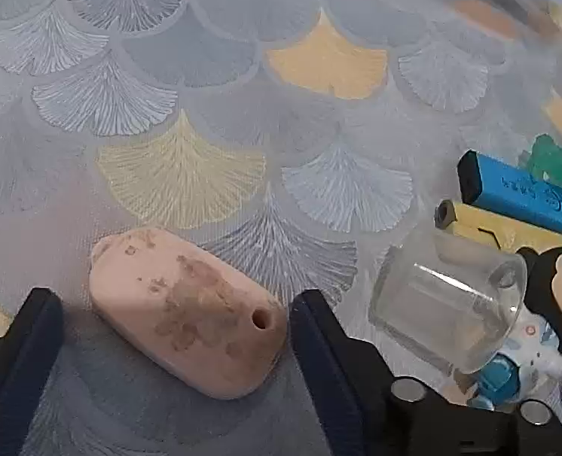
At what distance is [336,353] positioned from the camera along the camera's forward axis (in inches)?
3.79

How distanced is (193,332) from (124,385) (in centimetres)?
2.4

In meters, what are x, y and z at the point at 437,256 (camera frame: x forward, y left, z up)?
(0.163, -0.057, -0.011)

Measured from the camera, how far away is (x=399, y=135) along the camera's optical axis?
19.4cm

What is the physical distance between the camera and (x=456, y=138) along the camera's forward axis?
20.6cm

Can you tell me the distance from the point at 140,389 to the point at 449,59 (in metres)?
0.21

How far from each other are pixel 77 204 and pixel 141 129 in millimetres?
38

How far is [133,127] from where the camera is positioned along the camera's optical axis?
0.512 ft

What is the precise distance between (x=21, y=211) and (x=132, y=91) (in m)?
0.07

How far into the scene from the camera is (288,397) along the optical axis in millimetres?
125

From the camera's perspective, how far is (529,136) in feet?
0.76

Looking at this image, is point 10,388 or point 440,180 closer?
point 10,388

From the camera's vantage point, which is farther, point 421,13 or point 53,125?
point 421,13

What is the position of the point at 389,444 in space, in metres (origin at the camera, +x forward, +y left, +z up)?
(0.074, -0.021, -0.038)

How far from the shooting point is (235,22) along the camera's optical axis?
19.8 centimetres

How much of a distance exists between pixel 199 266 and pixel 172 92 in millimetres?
78

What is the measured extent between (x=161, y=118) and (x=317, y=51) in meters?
0.08

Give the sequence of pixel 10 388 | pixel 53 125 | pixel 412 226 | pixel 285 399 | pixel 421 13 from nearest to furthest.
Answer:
pixel 10 388
pixel 285 399
pixel 53 125
pixel 412 226
pixel 421 13

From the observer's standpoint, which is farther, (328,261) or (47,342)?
(328,261)

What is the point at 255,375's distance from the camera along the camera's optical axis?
0.12 metres

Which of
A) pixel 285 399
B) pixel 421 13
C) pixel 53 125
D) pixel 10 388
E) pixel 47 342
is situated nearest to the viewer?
pixel 10 388

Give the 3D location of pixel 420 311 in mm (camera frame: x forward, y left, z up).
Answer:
(152, -48, -28)

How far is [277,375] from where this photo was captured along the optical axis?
12.8 centimetres
